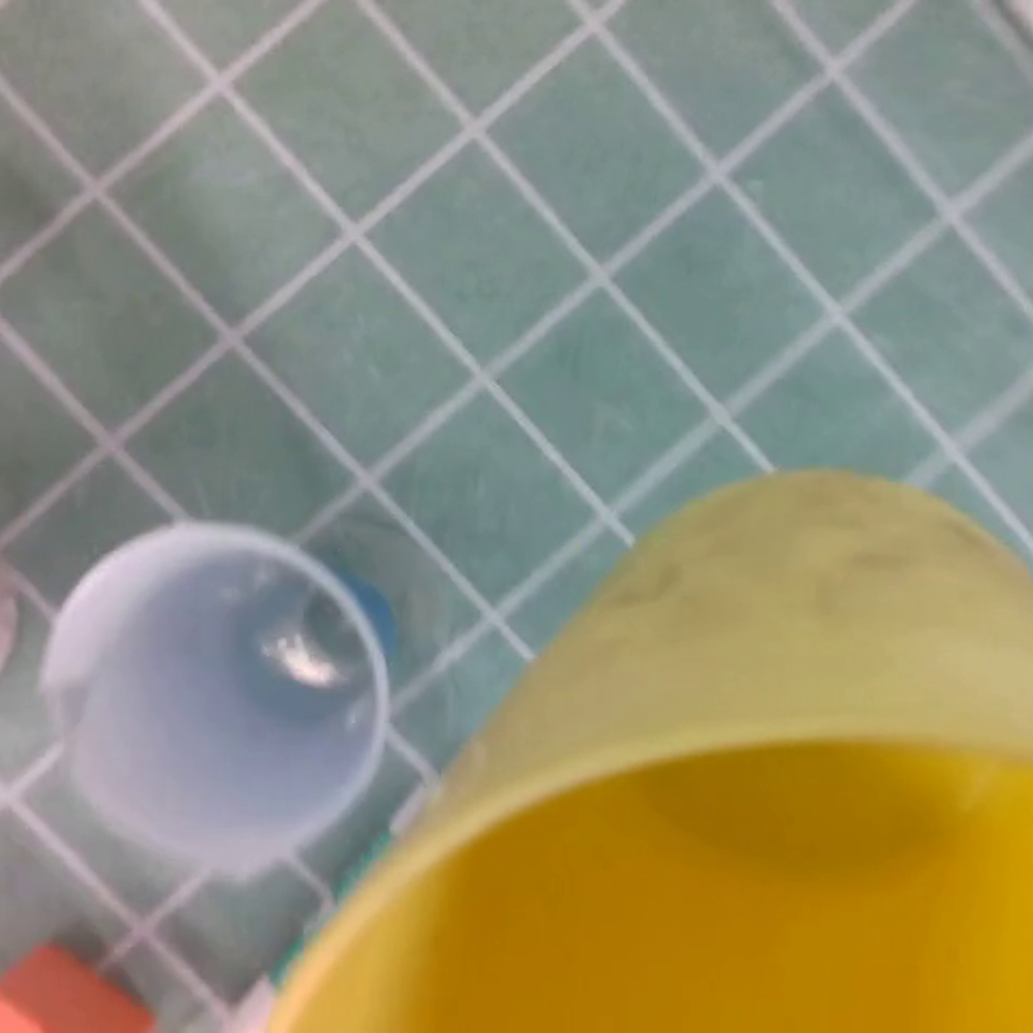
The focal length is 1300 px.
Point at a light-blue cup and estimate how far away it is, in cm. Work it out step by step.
Position in the image: (216, 678)
Endpoints: (53, 628), (377, 757)
Apparent size = sqrt((377 - 53)^2 + (757 - 628)^2) = 349 px
Real size: about 8.8 cm
Depth = focal length * real size / apparent size = 1300 * 8.8 / 349 = 32.8 cm
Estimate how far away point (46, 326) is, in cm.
34.0
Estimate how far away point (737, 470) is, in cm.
35.9
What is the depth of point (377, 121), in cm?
34.3
